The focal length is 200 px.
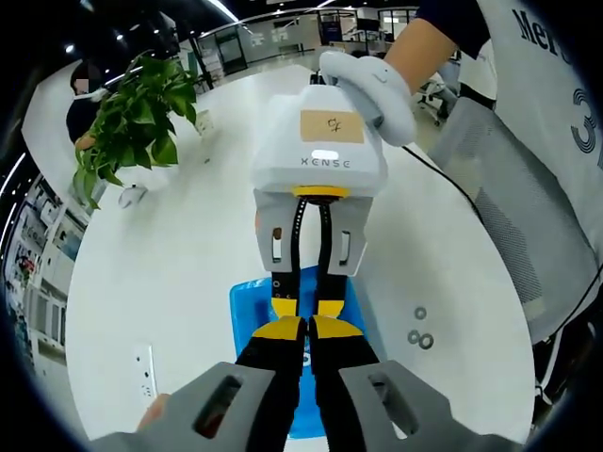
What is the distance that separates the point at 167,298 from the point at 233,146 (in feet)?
1.260

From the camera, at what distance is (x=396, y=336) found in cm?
18.0

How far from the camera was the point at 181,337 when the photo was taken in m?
0.206

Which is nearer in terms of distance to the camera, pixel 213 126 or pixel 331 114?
pixel 331 114

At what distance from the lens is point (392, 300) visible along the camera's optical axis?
205 millimetres

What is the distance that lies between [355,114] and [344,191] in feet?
0.114

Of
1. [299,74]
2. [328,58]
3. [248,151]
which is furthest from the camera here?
[299,74]

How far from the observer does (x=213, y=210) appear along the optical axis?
33.3 centimetres

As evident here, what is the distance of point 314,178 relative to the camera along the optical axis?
7.7 centimetres

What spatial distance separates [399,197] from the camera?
28.9 cm

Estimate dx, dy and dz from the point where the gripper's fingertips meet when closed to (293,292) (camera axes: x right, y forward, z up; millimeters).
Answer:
(-12, 31, 7)

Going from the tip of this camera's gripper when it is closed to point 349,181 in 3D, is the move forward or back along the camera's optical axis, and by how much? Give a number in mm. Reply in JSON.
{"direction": "back", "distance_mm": 38}

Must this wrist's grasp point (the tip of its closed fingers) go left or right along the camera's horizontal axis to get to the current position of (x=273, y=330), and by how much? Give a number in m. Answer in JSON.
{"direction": "left", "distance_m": 0.019}

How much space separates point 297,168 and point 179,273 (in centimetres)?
29.4

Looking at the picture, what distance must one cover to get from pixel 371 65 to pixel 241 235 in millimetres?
274

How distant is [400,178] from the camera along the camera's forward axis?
1.022ft

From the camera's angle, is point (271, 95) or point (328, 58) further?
point (271, 95)

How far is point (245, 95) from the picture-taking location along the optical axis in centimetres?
75.5

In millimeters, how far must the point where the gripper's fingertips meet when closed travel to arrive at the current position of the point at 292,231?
62

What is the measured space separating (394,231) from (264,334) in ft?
0.759

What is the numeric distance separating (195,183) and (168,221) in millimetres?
109

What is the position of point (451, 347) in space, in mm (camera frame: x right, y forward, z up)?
(175, 153, -146)

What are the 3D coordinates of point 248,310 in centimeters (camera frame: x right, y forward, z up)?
(-6.3, 20.1, -9.4)

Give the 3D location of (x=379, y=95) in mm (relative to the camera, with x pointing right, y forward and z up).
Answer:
(33, 70, 58)

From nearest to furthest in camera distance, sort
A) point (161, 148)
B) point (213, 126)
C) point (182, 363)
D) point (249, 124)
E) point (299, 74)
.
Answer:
point (182, 363) < point (161, 148) < point (249, 124) < point (213, 126) < point (299, 74)

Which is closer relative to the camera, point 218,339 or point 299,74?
point 218,339

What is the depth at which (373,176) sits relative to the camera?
0.076 metres
